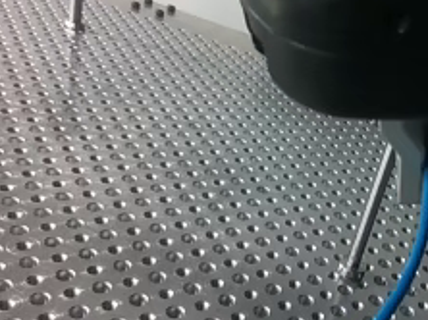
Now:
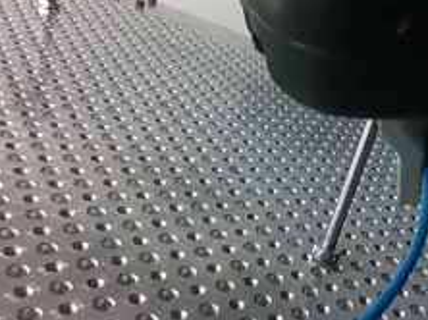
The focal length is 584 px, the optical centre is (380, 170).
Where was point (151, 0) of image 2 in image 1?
[169, 9]
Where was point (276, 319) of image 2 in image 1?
out of view
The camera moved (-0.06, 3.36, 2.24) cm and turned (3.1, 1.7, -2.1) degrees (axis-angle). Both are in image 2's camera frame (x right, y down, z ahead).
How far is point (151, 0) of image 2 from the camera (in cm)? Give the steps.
In image 1: (169, 9)
Lens distortion: small
Without the rotation = (169, 9) rotated by (-3.1, -1.7, 2.1) degrees = (158, 33)
Parallax in y = 33 - 0 = 33 px
Pixels from centre = 33 - 170 = -137 px
Depth = (focal length × move down - pixels from centre × move ahead) / parallax = (584 × 3.36 - (-137) × 2.24) / 33 = (1962.24 - (-306.88)) / 33 = 2269.12 / 33 = 68.8 cm
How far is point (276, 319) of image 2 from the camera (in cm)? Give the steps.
In image 1: out of view, so can't triangulate
Depth ≈ 28.8 cm
